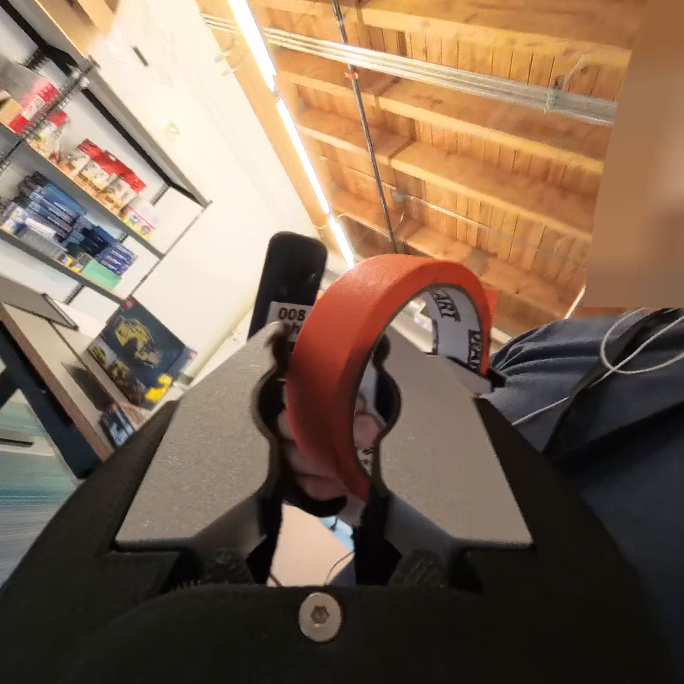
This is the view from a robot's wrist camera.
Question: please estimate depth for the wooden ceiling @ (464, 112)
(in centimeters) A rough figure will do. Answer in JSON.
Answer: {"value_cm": 274}

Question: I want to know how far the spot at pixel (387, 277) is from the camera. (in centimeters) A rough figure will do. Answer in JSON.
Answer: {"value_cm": 12}

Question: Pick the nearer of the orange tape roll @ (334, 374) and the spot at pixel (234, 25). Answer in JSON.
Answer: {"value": "orange tape roll @ (334, 374)"}

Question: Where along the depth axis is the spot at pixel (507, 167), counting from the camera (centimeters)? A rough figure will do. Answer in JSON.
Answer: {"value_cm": 316}

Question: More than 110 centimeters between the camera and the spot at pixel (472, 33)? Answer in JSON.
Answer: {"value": true}

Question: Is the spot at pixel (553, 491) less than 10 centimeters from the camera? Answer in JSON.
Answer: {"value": true}

